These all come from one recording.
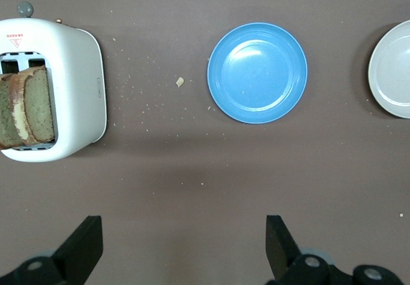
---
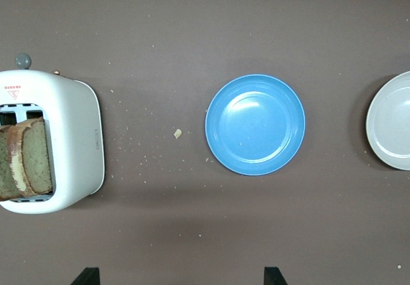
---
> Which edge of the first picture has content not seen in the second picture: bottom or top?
bottom
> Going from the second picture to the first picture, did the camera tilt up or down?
down
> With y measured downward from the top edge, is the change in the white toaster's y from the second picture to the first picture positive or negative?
negative
